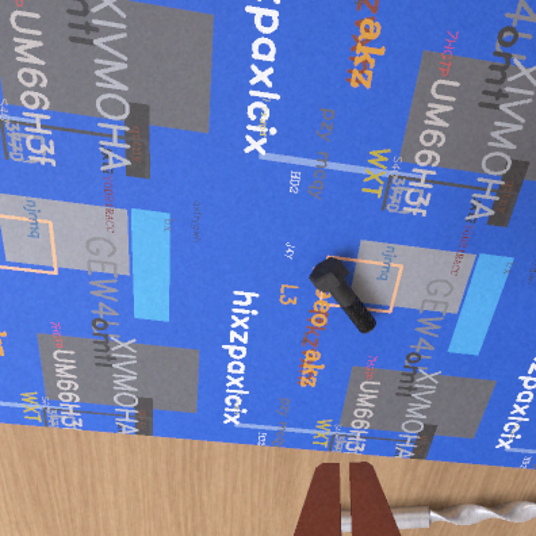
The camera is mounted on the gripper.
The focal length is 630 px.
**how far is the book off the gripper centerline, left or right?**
10 mm left.

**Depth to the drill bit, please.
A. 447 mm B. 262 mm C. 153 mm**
B

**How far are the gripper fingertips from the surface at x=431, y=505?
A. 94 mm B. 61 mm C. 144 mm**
C

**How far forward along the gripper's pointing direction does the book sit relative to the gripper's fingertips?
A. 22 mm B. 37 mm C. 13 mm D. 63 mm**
D

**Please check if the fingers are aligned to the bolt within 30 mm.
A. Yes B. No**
A

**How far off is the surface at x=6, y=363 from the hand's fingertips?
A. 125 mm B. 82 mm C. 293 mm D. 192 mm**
A

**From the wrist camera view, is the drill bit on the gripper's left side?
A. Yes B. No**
B

